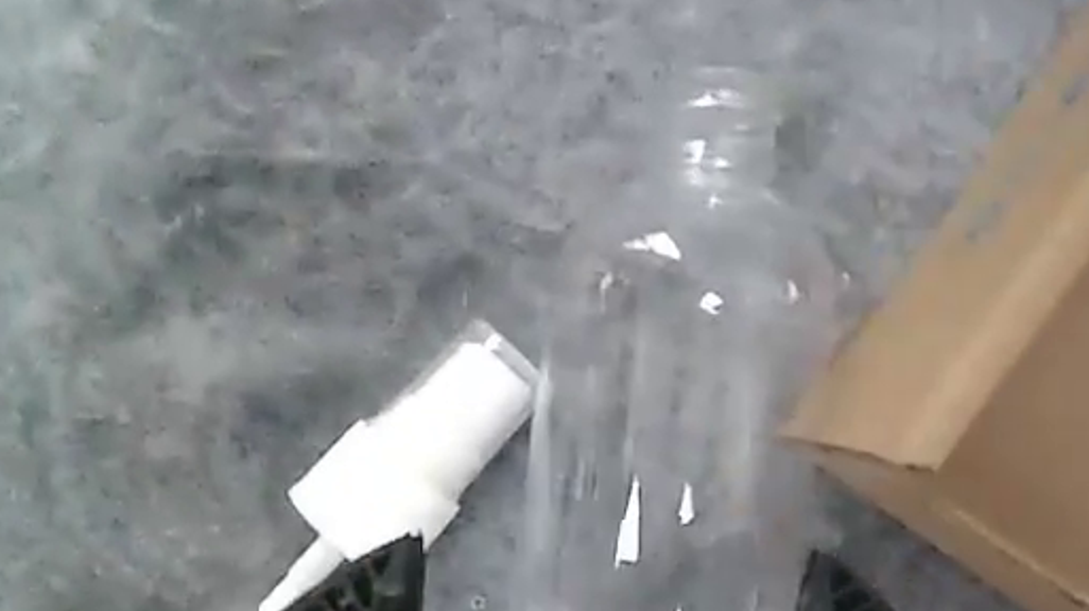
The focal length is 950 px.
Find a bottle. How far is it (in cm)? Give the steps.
Pixel: (690, 321)
Edges: (531, 454), (809, 489)
Apparent span = √((809 - 531)² + (489 - 454)²) = 280 px
True span ≈ 4.8 cm
Distance from the camera = focal length × true span / apparent span = 950 × 4.8 / 280 = 16.3 cm
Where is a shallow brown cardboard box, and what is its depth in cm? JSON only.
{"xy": [1011, 427], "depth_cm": 16.5}
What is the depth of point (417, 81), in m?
0.162
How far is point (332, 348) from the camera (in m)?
0.164
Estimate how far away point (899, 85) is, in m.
0.160
